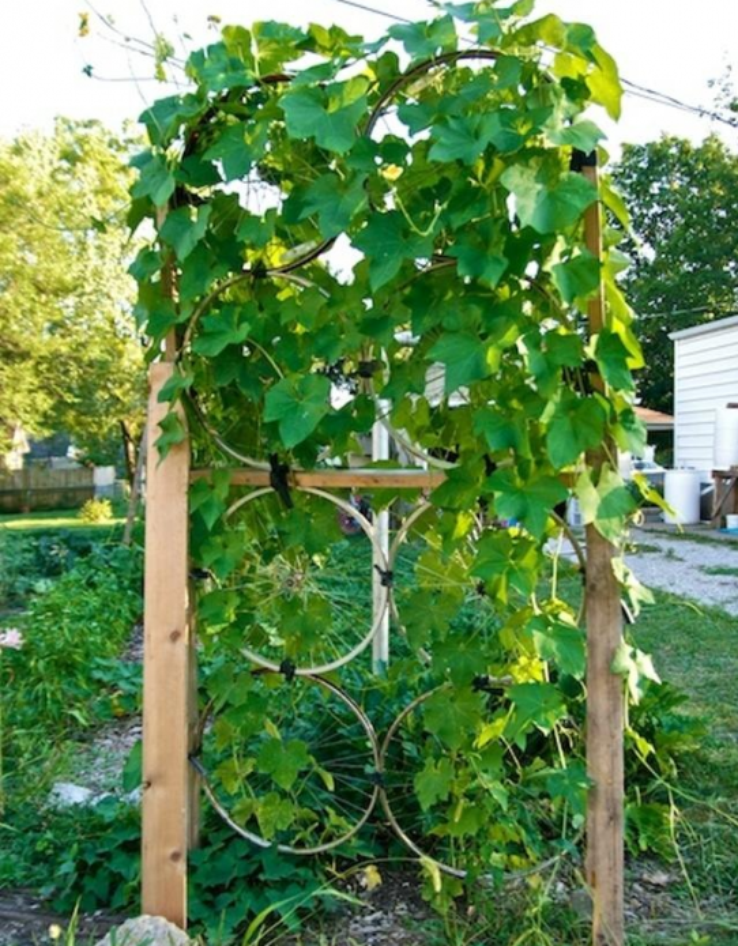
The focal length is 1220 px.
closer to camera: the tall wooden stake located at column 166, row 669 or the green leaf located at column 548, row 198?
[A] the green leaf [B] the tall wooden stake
A
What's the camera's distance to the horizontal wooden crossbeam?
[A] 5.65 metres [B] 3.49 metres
B
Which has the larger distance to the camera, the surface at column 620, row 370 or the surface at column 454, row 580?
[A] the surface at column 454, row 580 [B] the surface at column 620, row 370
A
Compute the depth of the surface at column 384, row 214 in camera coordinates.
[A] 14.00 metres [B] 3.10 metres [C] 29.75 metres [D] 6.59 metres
B
